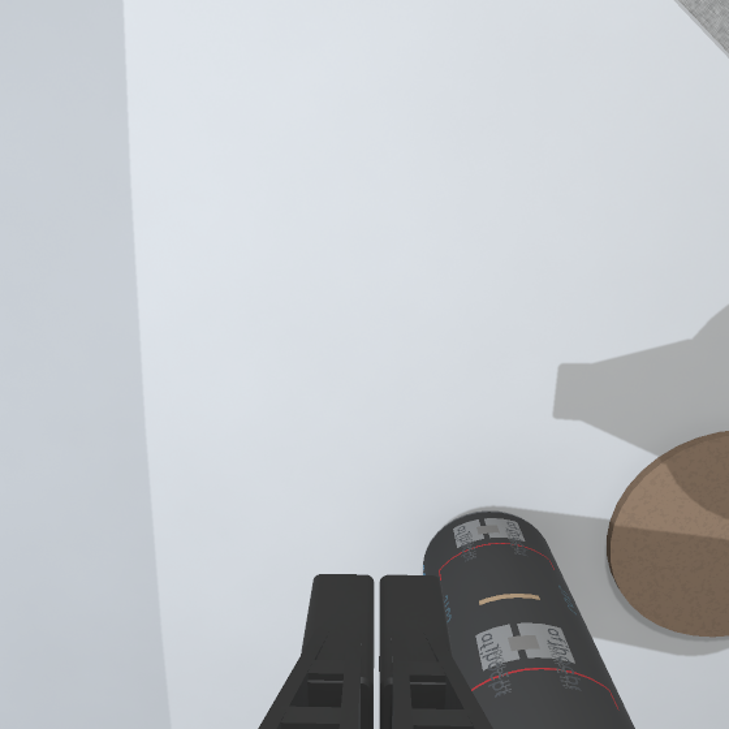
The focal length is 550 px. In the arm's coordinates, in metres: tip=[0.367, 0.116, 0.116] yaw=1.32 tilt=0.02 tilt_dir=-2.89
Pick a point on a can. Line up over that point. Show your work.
Can: at (520, 628)
Where the gripper would land: (380, 385)
Gap right in the image ≈ 0.042 m
Gap up in the image ≈ -0.051 m
Image right, in the arm's axes = (cos(yaw), sin(yaw)) = (cos(1.32), sin(1.32)) = (0.248, 0.969)
Image up, in the arm's axes = (-sin(yaw), cos(yaw)) = (-0.969, 0.248)
Move = gap right * image right + gap up * image up = 0.042 * (0.248, 0.969) + (-0.051) * (-0.969, 0.248) = (0.060, 0.028) m
New position = tip + move = (0.367, 0.116) + (0.060, 0.028) = (0.427, 0.144) m
Length of the move = sqrt(0.060^2 + 0.028^2) = 0.066 m
Lined up before the move (within 0.02 m)? 0.066 >= 0.02, so no
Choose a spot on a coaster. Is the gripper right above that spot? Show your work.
Coaster: at (677, 539)
Where the gripper would land: (380, 385)
Gap right in the image ≈ 0.120 m
Gap up in the image ≈ -0.063 m
Image right, in the arm's axes = (cos(yaw), sin(yaw)) = (cos(1.32), sin(1.32)) = (0.248, 0.969)
Image up, in the arm's axes = (-sin(yaw), cos(yaw)) = (-0.969, 0.248)
Move = gap right * image right + gap up * image up = 0.120 * (0.248, 0.969) + (-0.063) * (-0.969, 0.248) = (0.091, 0.101) m
New position = tip + move = (0.367, 0.116) + (0.091, 0.101) = (0.458, 0.217) m
Length of the move = sqrt(0.091^2 + 0.101^2) = 0.136 m
Lined up (within 0.02 m)? 0.136 >= 0.02, so no
